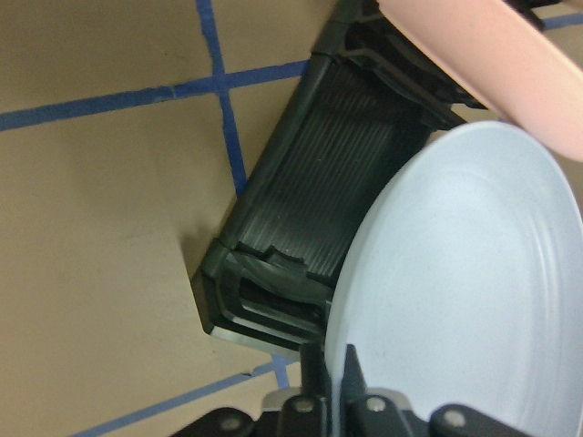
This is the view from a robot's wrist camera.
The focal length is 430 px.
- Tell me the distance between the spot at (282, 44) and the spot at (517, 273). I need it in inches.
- 7.9 in
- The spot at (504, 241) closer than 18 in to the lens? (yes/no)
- Yes
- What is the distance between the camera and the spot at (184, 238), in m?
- 0.298 m
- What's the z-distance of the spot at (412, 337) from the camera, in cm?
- 19.2 cm
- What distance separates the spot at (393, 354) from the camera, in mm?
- 187 mm
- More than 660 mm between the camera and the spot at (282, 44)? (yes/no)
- No
